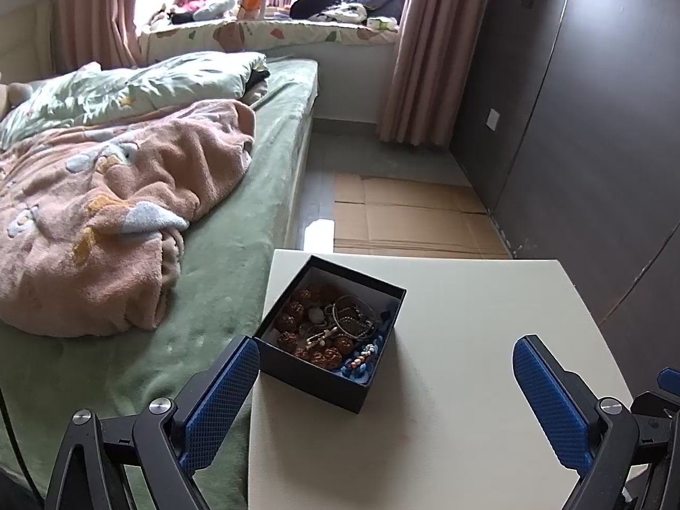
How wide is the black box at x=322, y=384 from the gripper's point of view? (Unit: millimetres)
Around 108 millimetres across.
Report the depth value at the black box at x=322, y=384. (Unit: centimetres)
Its depth is about 24.4 centimetres.
